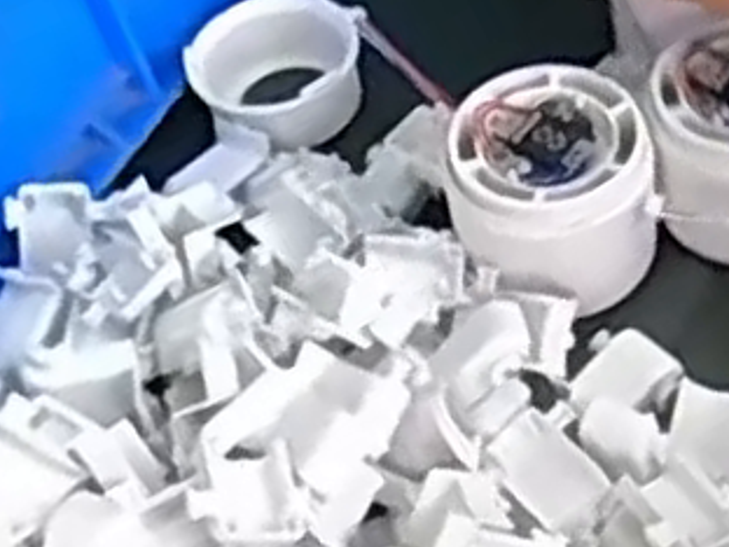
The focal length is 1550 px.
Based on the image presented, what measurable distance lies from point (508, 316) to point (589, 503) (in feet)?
0.178

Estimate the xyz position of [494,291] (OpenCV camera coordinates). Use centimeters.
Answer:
(3.6, 0.5, 43.1)

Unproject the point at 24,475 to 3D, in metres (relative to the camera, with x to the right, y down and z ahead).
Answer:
(-0.077, 0.046, 0.378)

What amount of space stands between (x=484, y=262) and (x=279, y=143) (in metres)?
0.097

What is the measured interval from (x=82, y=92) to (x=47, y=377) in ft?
0.381

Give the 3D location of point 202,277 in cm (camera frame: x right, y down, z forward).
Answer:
(-4.4, 0.1, 43.7)

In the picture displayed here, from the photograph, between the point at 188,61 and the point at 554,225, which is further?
the point at 188,61

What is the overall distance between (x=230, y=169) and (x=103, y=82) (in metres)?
0.046

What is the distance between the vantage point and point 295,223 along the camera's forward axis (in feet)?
1.491

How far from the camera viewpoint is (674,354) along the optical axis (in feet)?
1.393

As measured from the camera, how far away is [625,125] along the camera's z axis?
1.381ft

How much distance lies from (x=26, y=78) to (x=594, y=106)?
0.551 feet

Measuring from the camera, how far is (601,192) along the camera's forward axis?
0.413m

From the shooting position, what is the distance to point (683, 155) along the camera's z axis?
416 mm

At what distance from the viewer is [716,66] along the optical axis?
432 millimetres

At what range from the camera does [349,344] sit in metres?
0.406

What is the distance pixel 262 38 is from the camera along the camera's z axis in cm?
51.6

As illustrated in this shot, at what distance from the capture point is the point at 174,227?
0.443m

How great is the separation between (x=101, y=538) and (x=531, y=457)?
0.356ft

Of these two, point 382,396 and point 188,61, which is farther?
point 188,61
